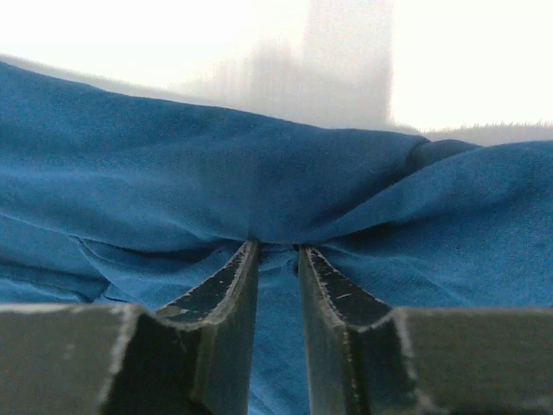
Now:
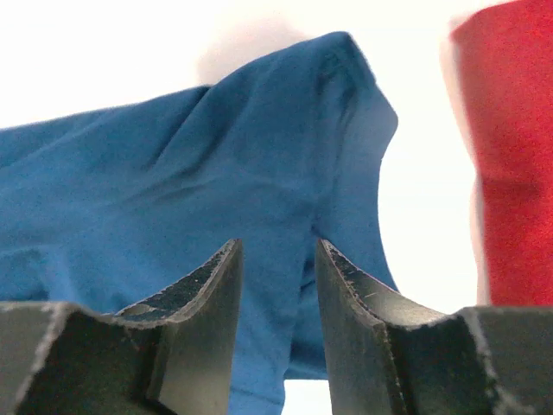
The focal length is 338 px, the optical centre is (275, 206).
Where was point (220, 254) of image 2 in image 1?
on the gripper
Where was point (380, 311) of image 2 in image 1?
on the gripper
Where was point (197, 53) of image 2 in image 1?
[429, 78]
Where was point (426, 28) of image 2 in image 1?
out of view
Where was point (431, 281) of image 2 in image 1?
out of view
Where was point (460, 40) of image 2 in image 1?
out of view
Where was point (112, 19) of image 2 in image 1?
out of view
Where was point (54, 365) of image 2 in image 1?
on the gripper
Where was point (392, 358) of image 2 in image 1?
on the gripper
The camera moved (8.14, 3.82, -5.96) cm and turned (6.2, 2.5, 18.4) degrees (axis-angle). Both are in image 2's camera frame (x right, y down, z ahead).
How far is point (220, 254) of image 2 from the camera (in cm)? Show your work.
Match in image 1: it moves with the camera, so can't triangulate
Estimated depth ≈ 12.4 cm
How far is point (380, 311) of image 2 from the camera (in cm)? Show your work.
Match in image 1: it moves with the camera, so can't triangulate
Estimated depth ≈ 7.2 cm
